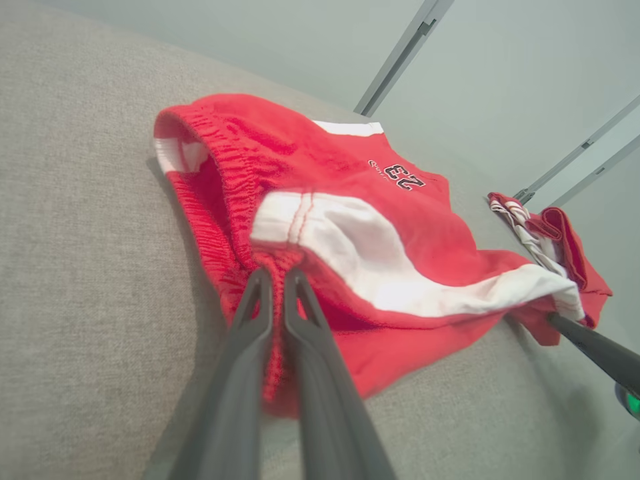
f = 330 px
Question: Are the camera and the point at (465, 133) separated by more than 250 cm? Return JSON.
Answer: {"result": false}

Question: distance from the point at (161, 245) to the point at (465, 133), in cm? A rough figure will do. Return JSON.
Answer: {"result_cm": 110}

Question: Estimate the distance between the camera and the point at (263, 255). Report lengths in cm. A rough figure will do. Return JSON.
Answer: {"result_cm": 10}

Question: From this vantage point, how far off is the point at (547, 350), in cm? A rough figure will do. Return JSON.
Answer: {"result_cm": 30}

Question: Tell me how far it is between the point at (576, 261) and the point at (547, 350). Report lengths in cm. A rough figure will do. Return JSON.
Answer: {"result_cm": 17}

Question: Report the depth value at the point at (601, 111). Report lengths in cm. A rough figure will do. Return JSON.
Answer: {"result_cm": 120}

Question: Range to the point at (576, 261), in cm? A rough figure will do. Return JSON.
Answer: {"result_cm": 41}

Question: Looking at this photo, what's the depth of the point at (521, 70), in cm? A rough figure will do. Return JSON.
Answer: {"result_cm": 94}

